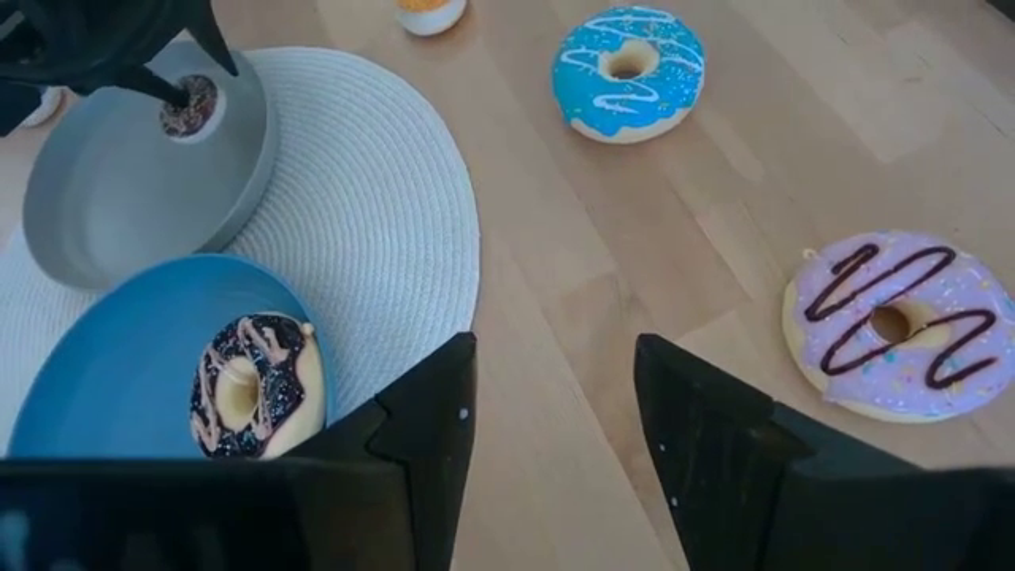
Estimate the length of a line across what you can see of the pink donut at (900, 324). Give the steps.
True span ≈ 8.0 cm
Edge pixels: (899, 232), (899, 421)
Span in the image = 421 − 232 = 189 px
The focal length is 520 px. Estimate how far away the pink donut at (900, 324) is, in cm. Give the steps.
Distance from the camera = focal length × true span ÷ span in the image = 520 × 8.0 ÷ 189 = 22.0 cm
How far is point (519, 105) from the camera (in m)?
0.323
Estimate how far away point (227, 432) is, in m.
0.252
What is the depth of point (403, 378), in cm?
8.5
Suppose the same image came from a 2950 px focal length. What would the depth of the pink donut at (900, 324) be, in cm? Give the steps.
Distance from the camera = focal length × true span ÷ span in the image = 2950 × 8.0 ÷ 189 = 124.9 cm
